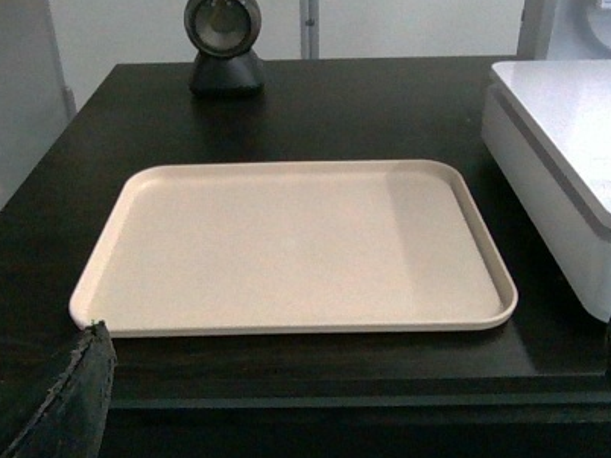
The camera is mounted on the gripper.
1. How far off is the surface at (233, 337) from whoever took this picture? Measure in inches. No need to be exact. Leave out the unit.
16
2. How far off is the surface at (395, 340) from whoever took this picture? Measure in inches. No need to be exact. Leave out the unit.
16
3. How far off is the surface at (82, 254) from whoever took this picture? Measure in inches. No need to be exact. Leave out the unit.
19
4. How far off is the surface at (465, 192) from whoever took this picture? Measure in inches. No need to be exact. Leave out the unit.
21
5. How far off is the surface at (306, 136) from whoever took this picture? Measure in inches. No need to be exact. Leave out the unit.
26
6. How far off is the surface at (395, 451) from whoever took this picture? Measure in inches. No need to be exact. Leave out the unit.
15
